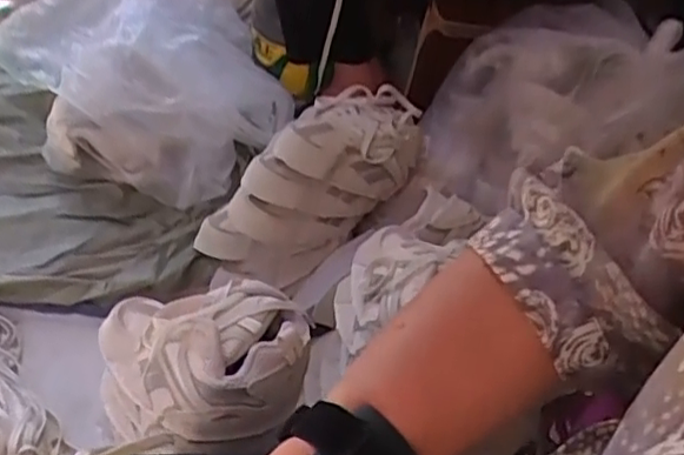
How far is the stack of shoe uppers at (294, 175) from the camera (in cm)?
93.4
